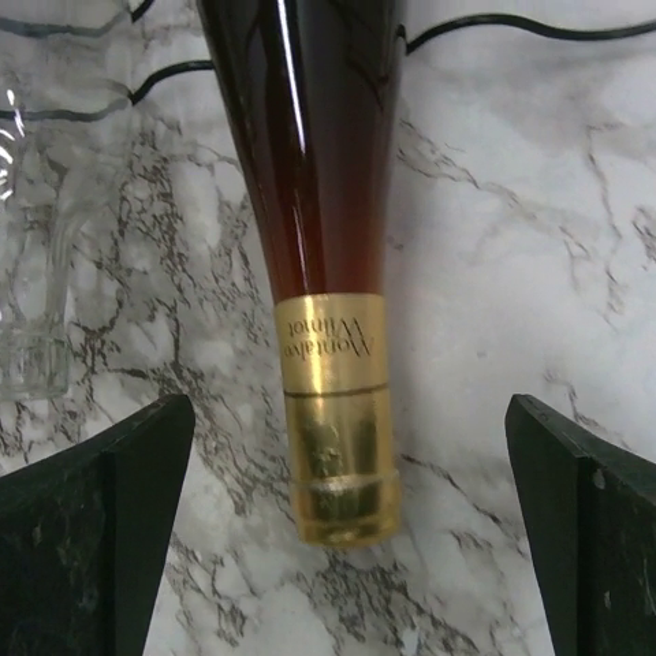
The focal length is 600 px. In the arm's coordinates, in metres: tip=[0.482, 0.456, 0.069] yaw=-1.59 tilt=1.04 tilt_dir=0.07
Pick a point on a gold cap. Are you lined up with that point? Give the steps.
Gold cap: at (331, 324)
Where the gripper would land if it went straight down: (351, 406)
Offset right in the image: about -0.003 m
Offset up in the image: about 0.020 m
Image right, in the arm's axes = (cos(yaw), sin(yaw)) = (cos(-1.59), sin(-1.59)) = (-0.019, -1.000)
Image up, in the arm's axes = (-sin(yaw), cos(yaw)) = (1.000, -0.019)
Move = offset right * image right + offset up * image up = -0.003 * (-0.019, -1.000) + 0.020 * (1.000, -0.019) = (0.020, 0.003) m
New position = tip + move = (0.482, 0.456) + (0.020, 0.003) = (0.502, 0.459) m
Length of the move = sqrt(0.020^2 + 0.003^2) = 0.02022 m
Lined up (within 0.02 m)? 0.02022 >= 0.02, so no
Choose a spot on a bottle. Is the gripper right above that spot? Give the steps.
Bottle: at (306, 53)
Where the gripper would land if it went straight down: (351, 406)
Offset right in the image: about -0.009 m
Offset up in the image: about 0.088 m
Image right, in the arm's axes = (cos(yaw), sin(yaw)) = (cos(-1.59), sin(-1.59)) = (-0.019, -1.000)
Image up, in the arm's axes = (-sin(yaw), cos(yaw)) = (1.000, -0.019)
Move = offset right * image right + offset up * image up = -0.009 * (-0.019, -1.000) + 0.088 * (1.000, -0.019) = (0.088, 0.007) m
New position = tip + move = (0.482, 0.456) + (0.088, 0.007) = (0.570, 0.463) m
Length of the move = sqrt(0.088^2 + 0.007^2) = 0.088 m
Lined up (within 0.02 m)? 0.088 >= 0.02, so no
